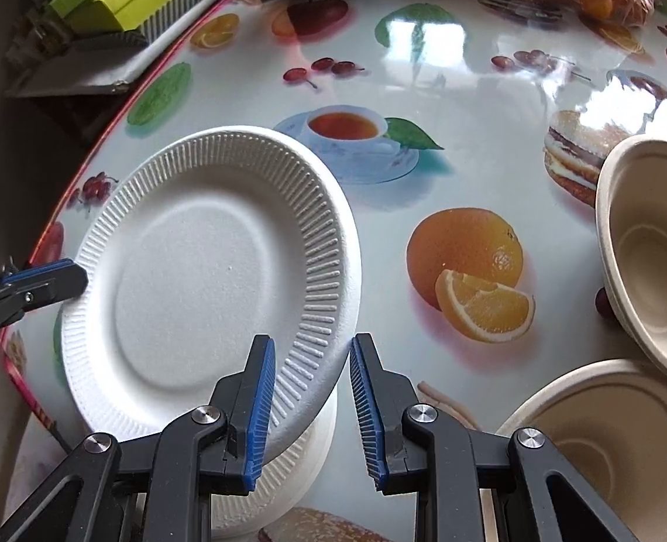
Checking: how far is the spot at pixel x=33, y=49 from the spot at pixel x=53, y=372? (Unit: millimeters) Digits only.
910
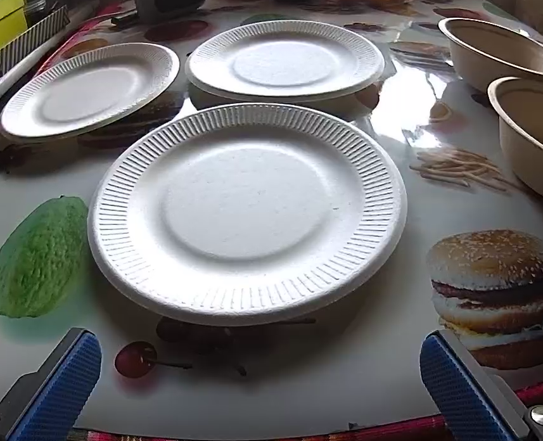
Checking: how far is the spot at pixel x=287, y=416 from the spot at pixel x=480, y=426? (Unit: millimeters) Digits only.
84
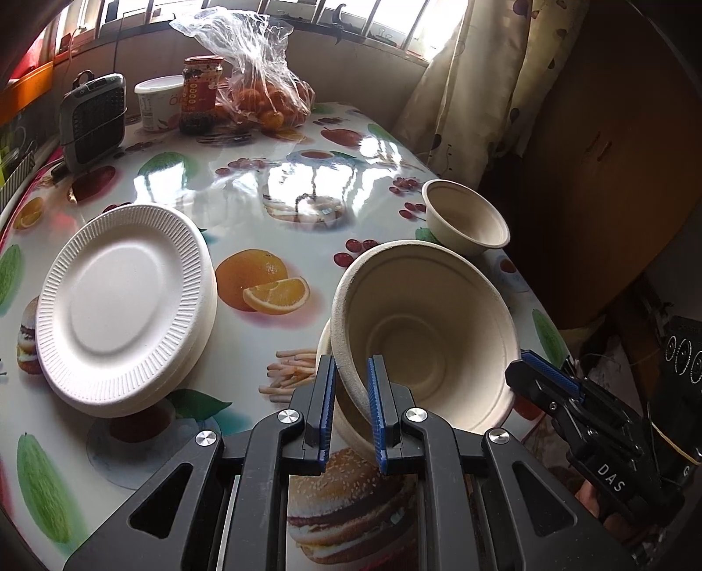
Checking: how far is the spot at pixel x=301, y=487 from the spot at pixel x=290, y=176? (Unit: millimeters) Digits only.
335
